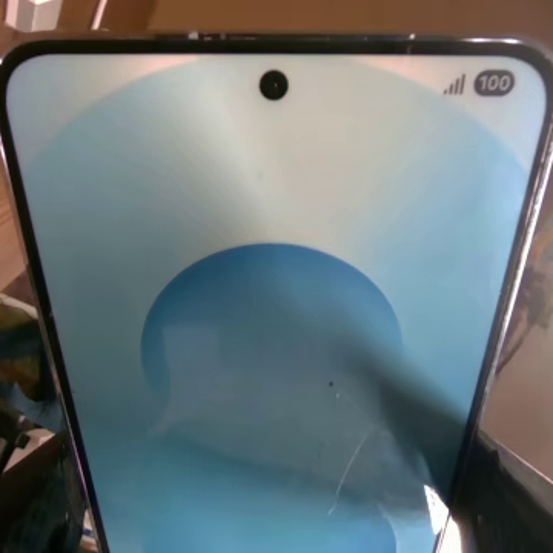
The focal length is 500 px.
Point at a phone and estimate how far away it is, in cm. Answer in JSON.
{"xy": [277, 185], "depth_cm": 6.9}
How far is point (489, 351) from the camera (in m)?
0.080
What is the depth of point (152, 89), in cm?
6.4
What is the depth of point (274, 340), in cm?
8.0
